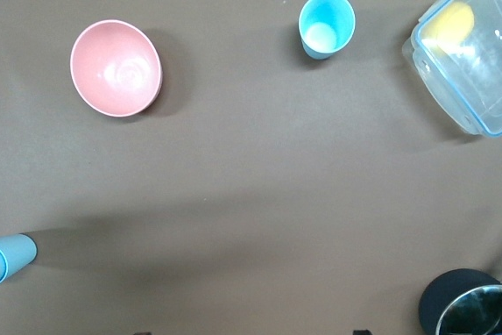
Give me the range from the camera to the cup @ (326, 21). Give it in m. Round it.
0.52 m
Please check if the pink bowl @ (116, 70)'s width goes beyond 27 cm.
no
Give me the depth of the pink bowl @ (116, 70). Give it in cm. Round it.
54 cm
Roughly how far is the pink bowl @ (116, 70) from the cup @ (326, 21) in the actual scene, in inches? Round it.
13 in
